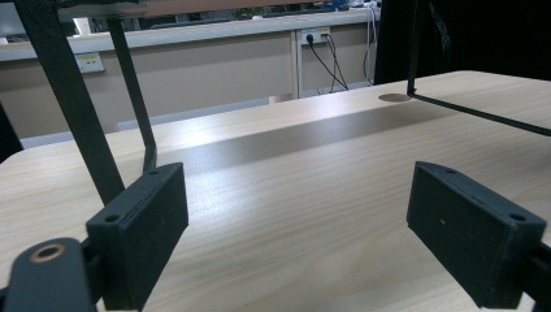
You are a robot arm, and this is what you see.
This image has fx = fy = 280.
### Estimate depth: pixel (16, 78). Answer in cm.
I'd say 110.3 centimeters.

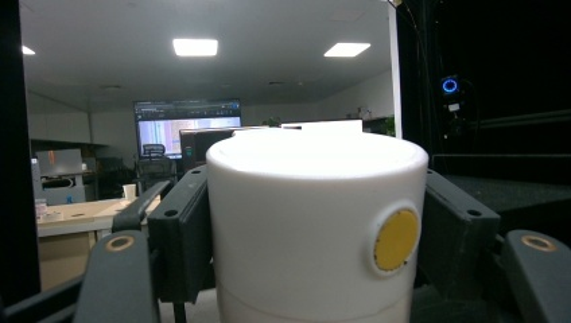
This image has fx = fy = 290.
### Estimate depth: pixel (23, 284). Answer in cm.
I'd say 99.7 centimeters.

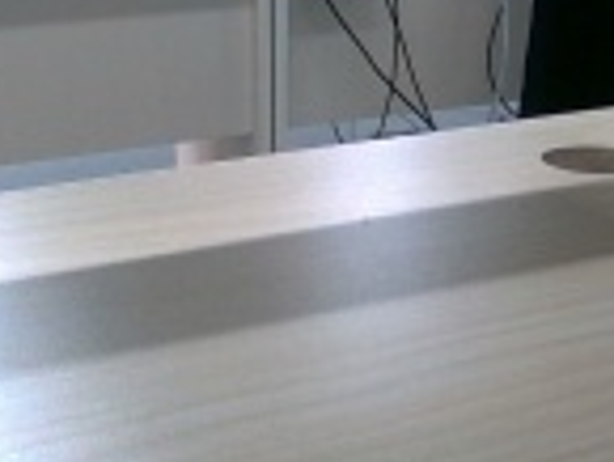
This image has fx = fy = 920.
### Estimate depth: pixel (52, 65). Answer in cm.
I'd say 142.6 centimeters.

